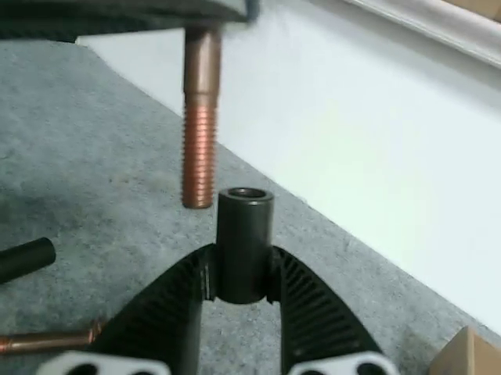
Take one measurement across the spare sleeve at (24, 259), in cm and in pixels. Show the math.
True size: about 1.8 cm
Edges: (19, 245), (30, 273)
Apparent size = sqrt((30 - 19)^2 + (273 - 245)^2) = 30 px
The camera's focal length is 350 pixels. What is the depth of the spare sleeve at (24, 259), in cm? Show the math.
Distance from the camera = focal length * true size / apparent size = 350 * 1.8 / 30 = 21.0 cm
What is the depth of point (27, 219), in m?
0.246
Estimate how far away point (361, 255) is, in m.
0.408
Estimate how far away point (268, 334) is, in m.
0.249
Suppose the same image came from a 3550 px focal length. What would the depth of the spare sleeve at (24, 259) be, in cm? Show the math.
Distance from the camera = focal length * true size / apparent size = 3550 * 1.8 / 30 = 213.0 cm
